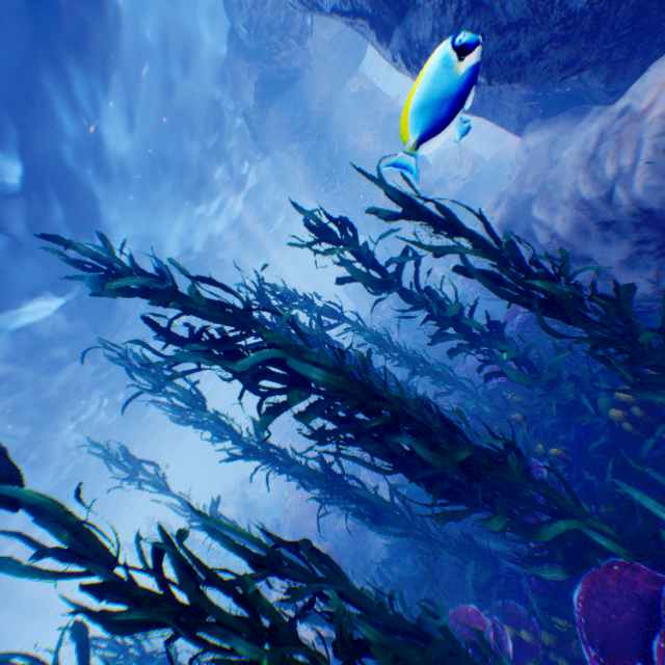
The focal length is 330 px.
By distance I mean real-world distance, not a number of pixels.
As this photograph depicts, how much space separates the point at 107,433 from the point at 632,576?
24.8 m

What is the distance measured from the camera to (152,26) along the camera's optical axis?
28.0 ft

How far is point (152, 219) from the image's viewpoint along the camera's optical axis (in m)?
13.0

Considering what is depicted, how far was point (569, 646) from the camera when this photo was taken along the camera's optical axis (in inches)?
169

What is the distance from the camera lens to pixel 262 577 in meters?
2.62

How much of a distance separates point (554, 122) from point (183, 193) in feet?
43.0

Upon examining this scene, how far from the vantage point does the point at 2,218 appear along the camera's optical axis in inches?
302

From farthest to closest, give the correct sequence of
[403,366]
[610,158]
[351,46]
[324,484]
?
[351,46] → [403,366] → [324,484] → [610,158]

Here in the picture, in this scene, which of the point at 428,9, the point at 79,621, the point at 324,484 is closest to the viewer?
the point at 79,621

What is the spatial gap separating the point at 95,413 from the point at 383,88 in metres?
50.7

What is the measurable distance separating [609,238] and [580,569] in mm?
4476

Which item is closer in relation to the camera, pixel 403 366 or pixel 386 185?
pixel 386 185

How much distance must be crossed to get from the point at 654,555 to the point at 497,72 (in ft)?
21.3

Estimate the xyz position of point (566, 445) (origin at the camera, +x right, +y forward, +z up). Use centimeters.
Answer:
(402, 571, -194)

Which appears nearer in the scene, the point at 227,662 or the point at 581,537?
the point at 227,662

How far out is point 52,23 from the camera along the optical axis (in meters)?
6.52

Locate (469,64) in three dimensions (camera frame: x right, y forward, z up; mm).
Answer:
(646, 1571, 1264)

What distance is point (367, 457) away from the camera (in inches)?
541

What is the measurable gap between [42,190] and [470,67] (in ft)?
34.4

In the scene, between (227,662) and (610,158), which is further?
(610,158)

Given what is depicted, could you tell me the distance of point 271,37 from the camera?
10336 mm

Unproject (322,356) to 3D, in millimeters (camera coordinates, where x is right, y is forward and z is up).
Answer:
(-105, 3551, -261)

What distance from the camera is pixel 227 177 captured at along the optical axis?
16.9m
